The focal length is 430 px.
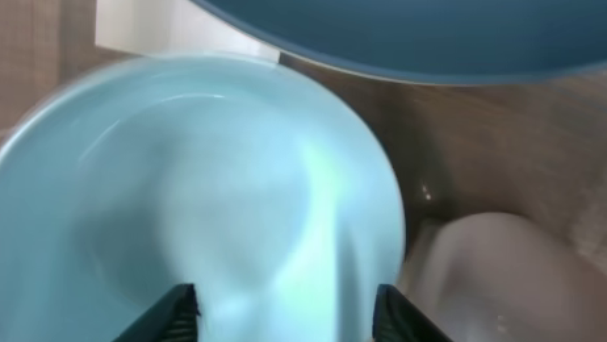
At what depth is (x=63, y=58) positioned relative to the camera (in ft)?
0.553

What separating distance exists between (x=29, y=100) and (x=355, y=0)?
5.76 inches

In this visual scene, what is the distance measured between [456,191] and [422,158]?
2.0cm

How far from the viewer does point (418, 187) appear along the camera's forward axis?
177 mm

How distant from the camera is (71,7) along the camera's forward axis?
0.160m

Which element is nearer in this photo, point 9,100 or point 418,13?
point 418,13

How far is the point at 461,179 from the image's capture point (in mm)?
174

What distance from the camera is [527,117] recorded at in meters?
0.163

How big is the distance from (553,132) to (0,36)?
0.223 m

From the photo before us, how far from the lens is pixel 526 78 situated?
0.090 meters

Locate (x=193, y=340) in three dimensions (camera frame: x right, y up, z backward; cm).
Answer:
(-2.4, -3.7, -9.3)

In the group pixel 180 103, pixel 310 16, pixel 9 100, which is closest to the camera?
pixel 310 16

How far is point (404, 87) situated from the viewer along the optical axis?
0.531ft

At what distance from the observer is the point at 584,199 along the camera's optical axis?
173 millimetres

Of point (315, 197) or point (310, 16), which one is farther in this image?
point (315, 197)

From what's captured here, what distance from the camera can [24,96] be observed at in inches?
6.95

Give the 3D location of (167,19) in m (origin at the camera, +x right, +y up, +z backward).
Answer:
(-0.052, 0.058, -0.159)

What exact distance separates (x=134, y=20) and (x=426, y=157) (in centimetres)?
12.6

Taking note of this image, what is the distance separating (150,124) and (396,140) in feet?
0.313

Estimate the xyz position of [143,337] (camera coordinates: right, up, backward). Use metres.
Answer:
(-0.026, -0.027, -0.068)

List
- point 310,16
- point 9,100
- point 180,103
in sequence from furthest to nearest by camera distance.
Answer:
point 9,100 > point 180,103 > point 310,16

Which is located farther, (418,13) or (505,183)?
(505,183)

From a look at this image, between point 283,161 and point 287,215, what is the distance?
23mm
